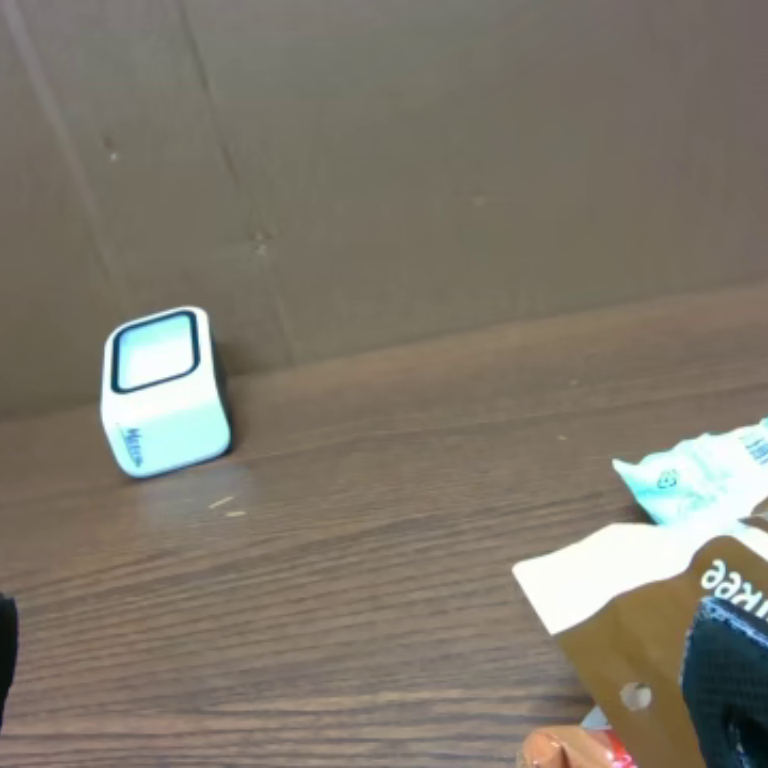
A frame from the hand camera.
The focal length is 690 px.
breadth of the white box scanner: 0.095 metres.
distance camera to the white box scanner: 0.522 metres.
